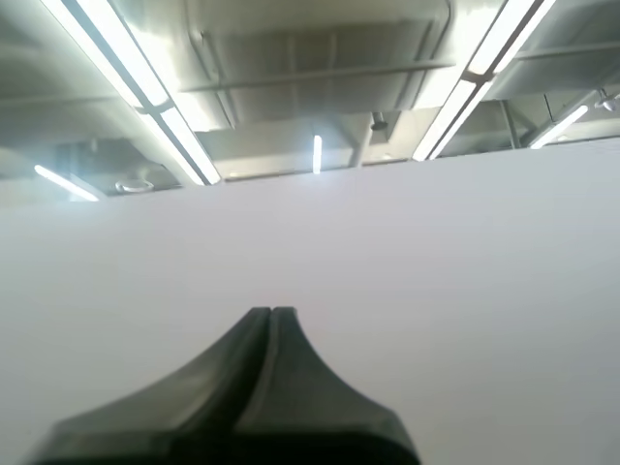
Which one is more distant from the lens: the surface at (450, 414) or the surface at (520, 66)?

the surface at (520, 66)

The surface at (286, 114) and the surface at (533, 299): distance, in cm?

249.1 cm

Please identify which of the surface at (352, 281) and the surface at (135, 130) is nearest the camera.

the surface at (352, 281)

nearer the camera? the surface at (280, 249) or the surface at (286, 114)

the surface at (280, 249)

